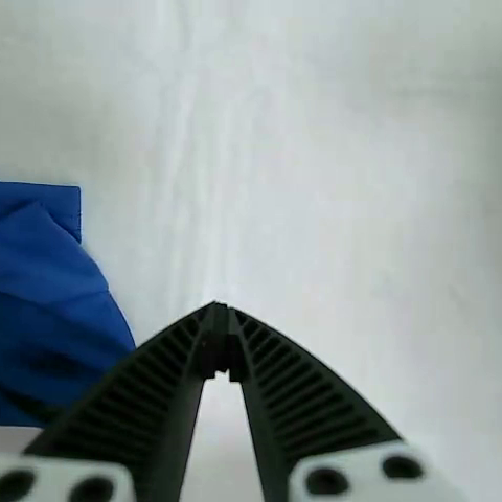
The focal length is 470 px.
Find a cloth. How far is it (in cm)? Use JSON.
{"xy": [23, 326], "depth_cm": 19.5}
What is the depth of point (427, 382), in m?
0.21
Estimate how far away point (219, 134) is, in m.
0.19
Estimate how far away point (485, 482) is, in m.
0.22
